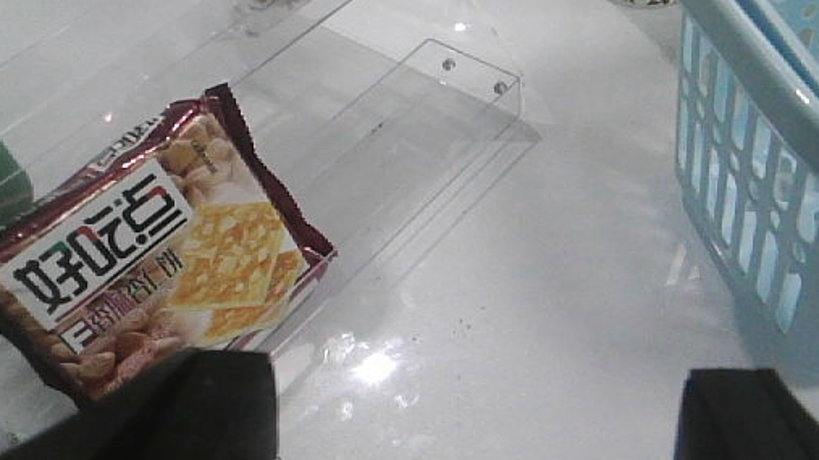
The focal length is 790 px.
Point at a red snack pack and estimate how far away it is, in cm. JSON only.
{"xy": [172, 246], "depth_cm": 36.8}
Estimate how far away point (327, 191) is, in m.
0.506
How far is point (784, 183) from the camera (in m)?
0.339
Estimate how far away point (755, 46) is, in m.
0.282
